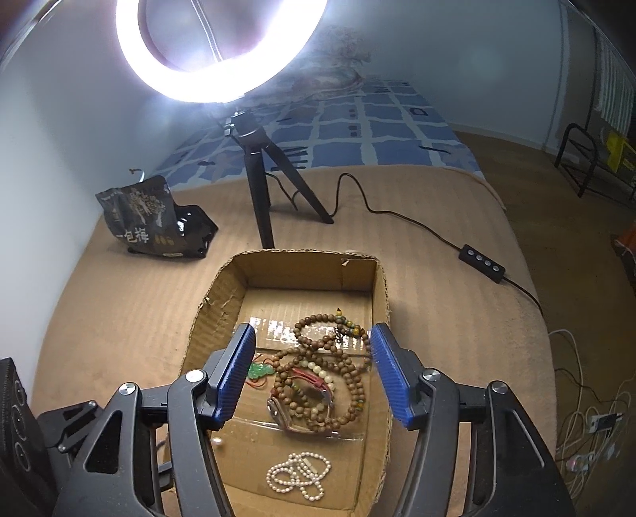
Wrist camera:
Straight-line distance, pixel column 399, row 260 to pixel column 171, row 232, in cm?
32 centimetres

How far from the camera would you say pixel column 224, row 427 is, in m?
0.20 metres

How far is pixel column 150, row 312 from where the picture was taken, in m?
0.31 metres

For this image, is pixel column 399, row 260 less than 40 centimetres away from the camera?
yes

